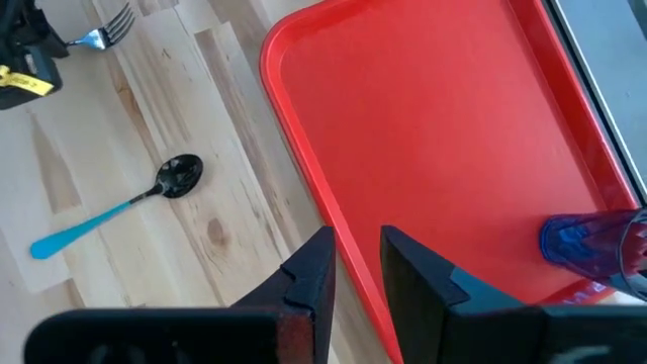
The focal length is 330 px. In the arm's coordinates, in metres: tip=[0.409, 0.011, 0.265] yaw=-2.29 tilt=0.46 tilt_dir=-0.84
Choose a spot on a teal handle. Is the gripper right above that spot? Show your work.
Teal handle: at (51, 244)
Where the gripper would land: (323, 221)
Gap right in the picture ≈ -0.293 m
Gap up in the picture ≈ -0.027 m
Picture right, in the arm's axes = (cos(yaw), sin(yaw)) = (cos(-2.29), sin(-2.29)) = (-0.659, -0.752)
Picture up, in the arm's axes = (-sin(yaw), cos(yaw)) = (0.752, -0.659)
Move = gap right * picture right + gap up * picture up = -0.293 * (-0.659, -0.752) + (-0.027) * (0.752, -0.659) = (0.173, 0.238) m
Target = tip + move = (0.409, 0.011) + (0.173, 0.238) = (0.582, 0.249) m
Length of the move = sqrt(0.173^2 + 0.238^2) = 0.294 m
Lined up (within 0.02 m)? 0.294 >= 0.02, so no
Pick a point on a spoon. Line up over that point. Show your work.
Spoon: at (180, 171)
Where the gripper would land: (323, 221)
Gap right in the picture ≈ -0.155 m
Gap up in the picture ≈ 0.052 m
Picture right, in the arm's axes = (cos(yaw), sin(yaw)) = (cos(-2.29), sin(-2.29)) = (-0.659, -0.752)
Picture up, in the arm's axes = (-sin(yaw), cos(yaw)) = (0.752, -0.659)
Move = gap right * picture right + gap up * picture up = -0.155 * (-0.659, -0.752) + 0.052 * (0.752, -0.659) = (0.141, 0.082) m
Target = tip + move = (0.409, 0.011) + (0.141, 0.082) = (0.550, 0.093) m
Length of the move = sqrt(0.141^2 + 0.082^2) = 0.163 m
Lined up before moving (within 0.02 m)? 0.163 >= 0.02, so no
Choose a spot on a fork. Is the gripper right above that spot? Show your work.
Fork: at (106, 35)
Where the gripper would land: (323, 221)
Gap right in the picture ≈ -0.249 m
Gap up in the picture ≈ 0.207 m
Picture right, in the arm's axes = (cos(yaw), sin(yaw)) = (cos(-2.29), sin(-2.29)) = (-0.659, -0.752)
Picture up, in the arm's axes = (-sin(yaw), cos(yaw)) = (0.752, -0.659)
Move = gap right * picture right + gap up * picture up = -0.249 * (-0.659, -0.752) + 0.207 * (0.752, -0.659) = (0.320, 0.051) m
Target = tip + move = (0.409, 0.011) + (0.320, 0.051) = (0.729, 0.062) m
Length of the move = sqrt(0.320^2 + 0.051^2) = 0.324 m
Lined up (within 0.02 m)? 0.324 >= 0.02, so no
